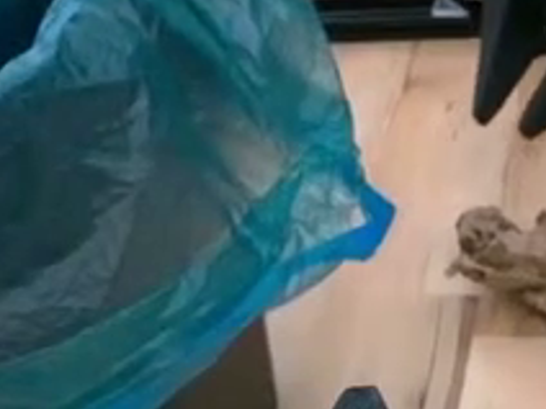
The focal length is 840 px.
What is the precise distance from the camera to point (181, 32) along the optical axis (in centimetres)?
24.9

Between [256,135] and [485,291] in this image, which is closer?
[256,135]

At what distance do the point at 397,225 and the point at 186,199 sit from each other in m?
0.295

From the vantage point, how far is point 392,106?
623 mm

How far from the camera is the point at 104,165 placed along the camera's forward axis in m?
0.204

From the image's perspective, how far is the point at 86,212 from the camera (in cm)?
20.1

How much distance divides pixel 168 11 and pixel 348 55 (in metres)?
0.477

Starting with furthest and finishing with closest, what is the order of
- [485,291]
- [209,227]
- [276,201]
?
[485,291], [276,201], [209,227]

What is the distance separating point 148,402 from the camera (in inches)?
8.45

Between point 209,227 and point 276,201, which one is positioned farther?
point 276,201

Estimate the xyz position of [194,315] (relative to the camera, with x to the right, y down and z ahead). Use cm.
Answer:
(-1.9, 2.9, 22.0)

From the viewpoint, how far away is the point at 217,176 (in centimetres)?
24.3

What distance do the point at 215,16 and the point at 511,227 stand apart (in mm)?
262

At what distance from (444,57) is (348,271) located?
0.875 feet

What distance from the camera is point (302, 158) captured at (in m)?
0.288

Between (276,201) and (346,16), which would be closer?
(276,201)

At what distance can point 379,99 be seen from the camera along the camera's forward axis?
2.093ft

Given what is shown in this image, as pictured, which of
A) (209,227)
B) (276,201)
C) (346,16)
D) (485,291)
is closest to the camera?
(209,227)

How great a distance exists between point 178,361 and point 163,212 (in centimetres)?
3.8

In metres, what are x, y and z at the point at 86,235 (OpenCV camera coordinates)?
(-0.041, 0.008, 0.201)

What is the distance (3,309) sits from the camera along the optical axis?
19.3cm

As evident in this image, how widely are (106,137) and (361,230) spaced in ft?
0.345

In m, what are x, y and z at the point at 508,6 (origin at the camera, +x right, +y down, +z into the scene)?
(0.122, -0.103, 0.428)
